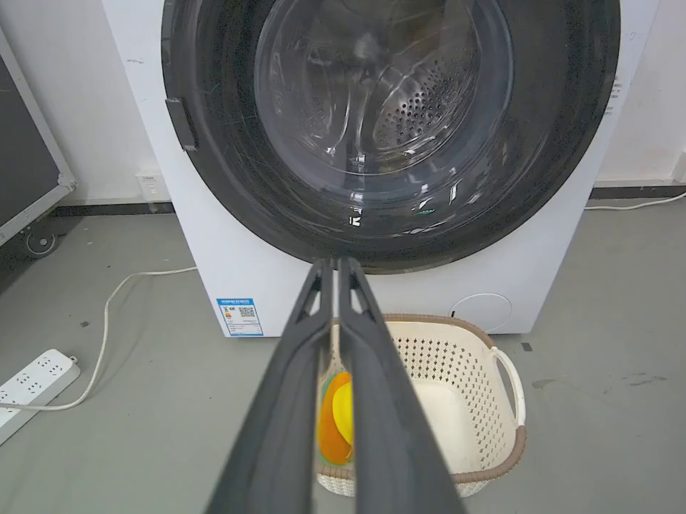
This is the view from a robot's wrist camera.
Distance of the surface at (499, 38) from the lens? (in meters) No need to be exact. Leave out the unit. 0.38
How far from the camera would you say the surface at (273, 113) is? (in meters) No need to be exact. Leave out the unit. 0.45
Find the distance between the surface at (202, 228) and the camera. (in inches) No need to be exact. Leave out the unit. 21
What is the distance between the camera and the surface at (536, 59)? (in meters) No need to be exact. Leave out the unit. 0.37
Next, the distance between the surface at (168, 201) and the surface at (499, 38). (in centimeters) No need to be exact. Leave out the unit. 107
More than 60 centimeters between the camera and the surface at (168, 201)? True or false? true
